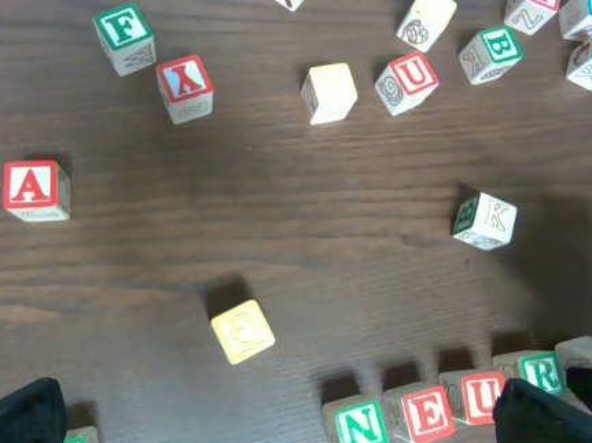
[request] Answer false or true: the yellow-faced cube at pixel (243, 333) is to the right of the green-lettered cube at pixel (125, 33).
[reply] true
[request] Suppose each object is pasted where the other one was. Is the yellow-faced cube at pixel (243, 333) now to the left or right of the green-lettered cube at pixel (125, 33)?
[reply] left
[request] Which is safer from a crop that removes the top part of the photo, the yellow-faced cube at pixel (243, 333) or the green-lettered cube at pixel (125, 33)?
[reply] the yellow-faced cube
